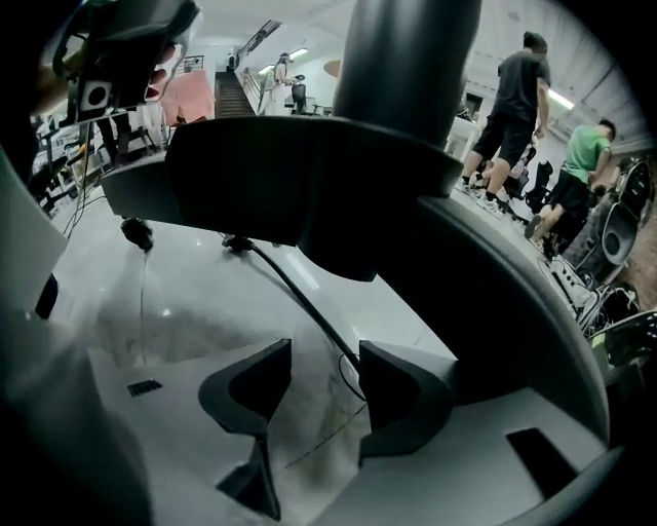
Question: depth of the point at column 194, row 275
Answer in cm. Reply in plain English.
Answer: Measured from the camera, the point at column 194, row 275 is 14.6 centimeters away.

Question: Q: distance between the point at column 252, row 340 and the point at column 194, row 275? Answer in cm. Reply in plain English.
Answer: From the point at column 252, row 340 to the point at column 194, row 275 it is 10.6 centimeters.

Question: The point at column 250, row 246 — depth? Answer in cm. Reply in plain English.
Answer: The distance between the lens and the point at column 250, row 246 is 17.8 centimeters.

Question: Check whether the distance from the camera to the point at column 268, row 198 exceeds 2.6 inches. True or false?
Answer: true

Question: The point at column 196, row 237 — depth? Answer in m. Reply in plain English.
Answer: Relative to the camera, the point at column 196, row 237 sits at a depth of 0.186 meters.

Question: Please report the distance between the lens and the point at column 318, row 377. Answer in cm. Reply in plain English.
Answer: The point at column 318, row 377 sits 10.7 centimeters from the camera.

